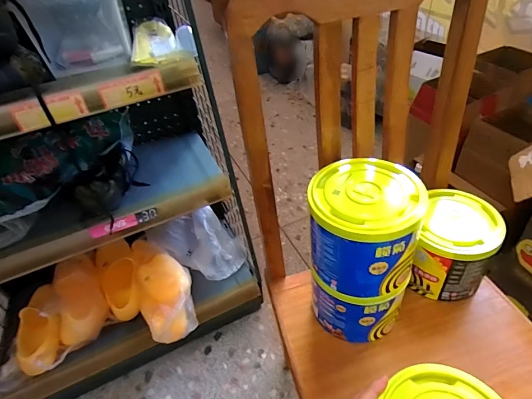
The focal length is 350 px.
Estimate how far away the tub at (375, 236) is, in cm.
44.1
